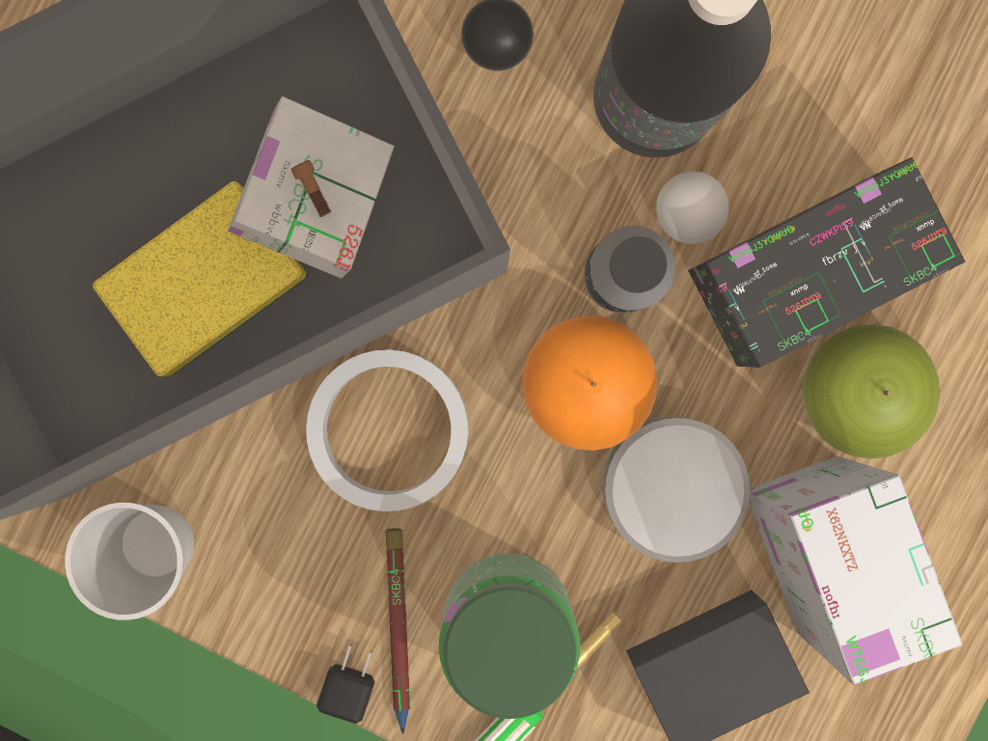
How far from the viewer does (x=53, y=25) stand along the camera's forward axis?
774 mm

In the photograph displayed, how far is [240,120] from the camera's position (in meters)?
0.980

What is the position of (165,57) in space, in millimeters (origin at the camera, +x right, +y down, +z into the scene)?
(-186, -178, 923)

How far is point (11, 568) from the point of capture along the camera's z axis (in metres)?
1.648

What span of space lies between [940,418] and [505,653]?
31.6cm

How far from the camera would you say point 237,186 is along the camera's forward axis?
0.947m

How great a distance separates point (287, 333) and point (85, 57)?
0.213 metres

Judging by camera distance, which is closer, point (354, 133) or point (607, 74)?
point (607, 74)

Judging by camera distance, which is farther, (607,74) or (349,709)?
(349,709)

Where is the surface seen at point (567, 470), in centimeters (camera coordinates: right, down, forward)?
(4.5, 6.1, 98.6)

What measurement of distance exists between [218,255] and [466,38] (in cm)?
19.3

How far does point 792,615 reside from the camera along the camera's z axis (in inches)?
38.50

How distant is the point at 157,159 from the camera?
3.218ft

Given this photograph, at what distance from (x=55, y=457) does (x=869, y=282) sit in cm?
49.1

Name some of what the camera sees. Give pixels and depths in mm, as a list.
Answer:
- plug [345,692]: 962 mm
- ball [692,207]: 941 mm

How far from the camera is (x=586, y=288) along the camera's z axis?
3.229 feet

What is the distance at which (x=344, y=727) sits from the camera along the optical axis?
165.0 cm
